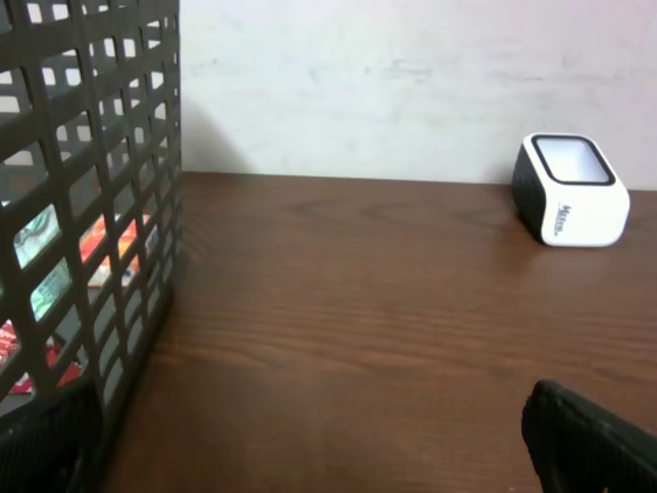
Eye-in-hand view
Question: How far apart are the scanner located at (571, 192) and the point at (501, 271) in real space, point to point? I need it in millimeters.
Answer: 115 millimeters

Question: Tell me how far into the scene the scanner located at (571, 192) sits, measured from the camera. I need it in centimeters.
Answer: 46.1 centimeters

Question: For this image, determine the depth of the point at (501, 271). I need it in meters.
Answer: 0.438 meters

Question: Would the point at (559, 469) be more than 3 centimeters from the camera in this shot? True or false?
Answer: True

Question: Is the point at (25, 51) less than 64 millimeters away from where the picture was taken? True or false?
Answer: False

